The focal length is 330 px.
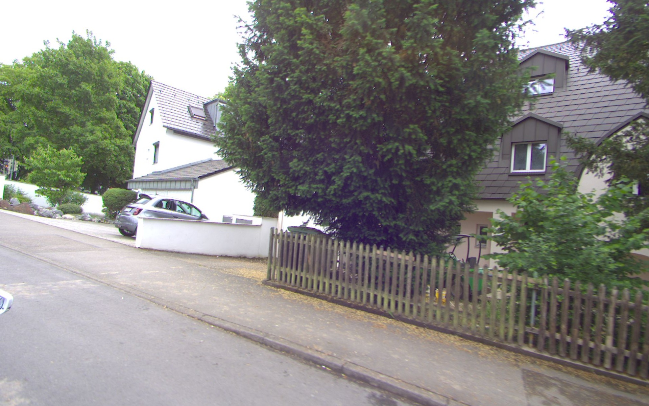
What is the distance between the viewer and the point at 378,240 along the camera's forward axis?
6397 mm

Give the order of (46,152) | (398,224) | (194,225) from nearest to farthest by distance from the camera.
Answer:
1. (398,224)
2. (194,225)
3. (46,152)

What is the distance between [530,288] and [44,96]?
32.9 meters

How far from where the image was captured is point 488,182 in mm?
12523

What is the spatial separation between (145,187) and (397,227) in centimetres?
1613

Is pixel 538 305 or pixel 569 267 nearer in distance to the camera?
pixel 538 305

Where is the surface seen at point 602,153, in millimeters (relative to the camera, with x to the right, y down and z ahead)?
(5456, -1106, 6573)

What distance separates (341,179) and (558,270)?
3.30m

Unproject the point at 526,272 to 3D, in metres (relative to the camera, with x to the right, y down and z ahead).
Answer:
(3.01, 0.87, 5.02)

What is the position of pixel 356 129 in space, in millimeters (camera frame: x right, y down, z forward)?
(445, -1157, 4839)

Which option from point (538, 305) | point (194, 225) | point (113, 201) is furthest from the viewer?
point (113, 201)

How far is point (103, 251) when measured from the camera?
7724 mm

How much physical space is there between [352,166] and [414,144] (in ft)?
3.30

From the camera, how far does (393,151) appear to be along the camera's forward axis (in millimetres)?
4766

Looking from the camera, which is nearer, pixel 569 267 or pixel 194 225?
pixel 569 267

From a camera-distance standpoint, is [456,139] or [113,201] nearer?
[456,139]

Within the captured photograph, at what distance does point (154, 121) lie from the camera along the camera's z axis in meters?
21.7

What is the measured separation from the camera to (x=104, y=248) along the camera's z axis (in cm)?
810

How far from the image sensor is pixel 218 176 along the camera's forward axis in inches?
583

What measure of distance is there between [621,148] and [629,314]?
12.5 ft

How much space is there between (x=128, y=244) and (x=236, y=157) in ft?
16.3

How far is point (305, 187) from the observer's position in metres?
5.63

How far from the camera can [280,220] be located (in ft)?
44.9
